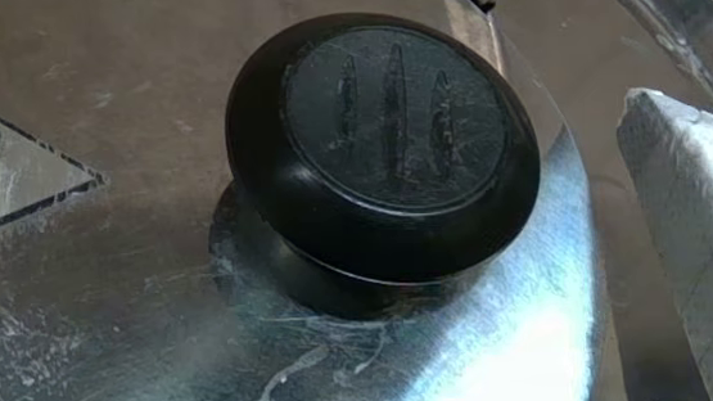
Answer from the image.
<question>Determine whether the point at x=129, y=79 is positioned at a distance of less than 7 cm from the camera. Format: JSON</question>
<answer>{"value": false}</answer>
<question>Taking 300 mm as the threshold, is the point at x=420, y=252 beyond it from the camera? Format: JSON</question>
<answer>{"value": false}</answer>
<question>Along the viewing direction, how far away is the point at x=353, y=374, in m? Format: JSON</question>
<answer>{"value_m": 0.136}</answer>
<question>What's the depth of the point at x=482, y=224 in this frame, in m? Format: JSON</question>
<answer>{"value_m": 0.119}</answer>
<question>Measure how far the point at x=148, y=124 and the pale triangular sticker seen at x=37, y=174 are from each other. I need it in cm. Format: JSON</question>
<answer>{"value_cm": 2.2}</answer>
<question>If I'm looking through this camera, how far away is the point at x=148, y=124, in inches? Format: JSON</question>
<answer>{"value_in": 5.9}</answer>
